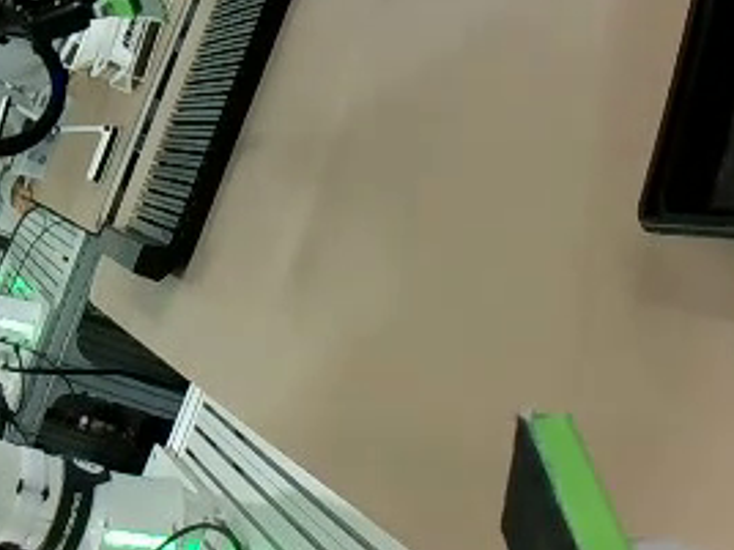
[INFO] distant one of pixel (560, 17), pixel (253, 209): pixel (253, 209)
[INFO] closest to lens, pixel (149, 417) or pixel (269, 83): pixel (269, 83)
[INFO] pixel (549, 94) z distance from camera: 52.0 centimetres
